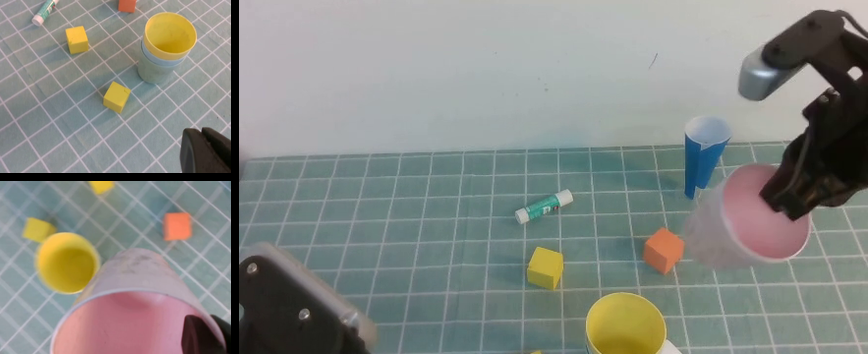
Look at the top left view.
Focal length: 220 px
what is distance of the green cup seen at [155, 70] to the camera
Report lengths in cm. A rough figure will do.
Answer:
About 36 cm.
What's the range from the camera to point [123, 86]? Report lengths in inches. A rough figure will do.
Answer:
About 16 in.
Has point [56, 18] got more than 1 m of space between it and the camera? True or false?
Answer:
False.
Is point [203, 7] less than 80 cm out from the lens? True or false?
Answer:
True.
